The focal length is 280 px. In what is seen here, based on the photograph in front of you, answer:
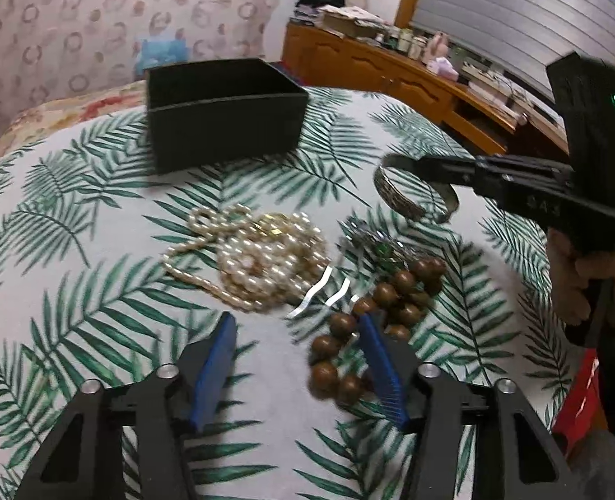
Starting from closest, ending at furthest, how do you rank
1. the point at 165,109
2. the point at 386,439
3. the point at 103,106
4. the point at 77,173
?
the point at 386,439, the point at 165,109, the point at 77,173, the point at 103,106

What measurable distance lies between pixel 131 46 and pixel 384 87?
1680mm

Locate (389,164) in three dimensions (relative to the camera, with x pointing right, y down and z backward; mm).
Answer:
(55, -57, -175)

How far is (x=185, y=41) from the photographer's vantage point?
1404 mm

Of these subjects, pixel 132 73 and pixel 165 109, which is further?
pixel 132 73

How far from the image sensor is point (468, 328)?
0.525 ft

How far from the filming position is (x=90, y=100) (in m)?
0.804

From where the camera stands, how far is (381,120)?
0.334m

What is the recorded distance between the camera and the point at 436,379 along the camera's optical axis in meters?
0.071

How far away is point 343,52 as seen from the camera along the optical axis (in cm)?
140.8

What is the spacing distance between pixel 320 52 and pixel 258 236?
194.6cm

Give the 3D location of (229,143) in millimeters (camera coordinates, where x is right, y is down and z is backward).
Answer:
(-61, -83, -199)

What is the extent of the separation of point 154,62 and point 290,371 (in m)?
2.044

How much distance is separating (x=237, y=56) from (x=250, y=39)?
170 millimetres

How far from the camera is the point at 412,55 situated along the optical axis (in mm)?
1314

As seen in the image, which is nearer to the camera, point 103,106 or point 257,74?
point 257,74

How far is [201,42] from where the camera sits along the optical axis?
4.809 ft

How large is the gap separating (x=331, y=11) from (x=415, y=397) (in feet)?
6.481

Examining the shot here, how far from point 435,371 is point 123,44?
217.9cm

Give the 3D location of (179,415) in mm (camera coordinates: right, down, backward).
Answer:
(-35, 46, -61)

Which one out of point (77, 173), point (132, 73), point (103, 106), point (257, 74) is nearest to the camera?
point (77, 173)

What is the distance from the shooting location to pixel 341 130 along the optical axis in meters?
0.288

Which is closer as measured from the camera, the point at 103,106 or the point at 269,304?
the point at 269,304
